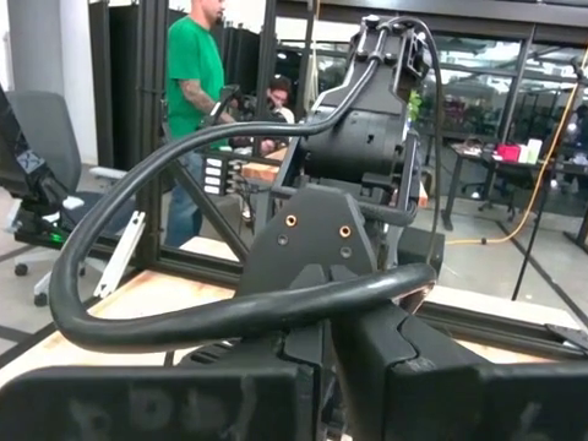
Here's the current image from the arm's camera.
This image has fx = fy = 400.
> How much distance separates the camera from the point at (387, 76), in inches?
Estimated at 11.7 in.
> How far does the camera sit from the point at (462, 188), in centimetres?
Its depth is about 418.9 cm.
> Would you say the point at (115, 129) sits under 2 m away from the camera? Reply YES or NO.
NO
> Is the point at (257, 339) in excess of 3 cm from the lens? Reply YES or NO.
YES
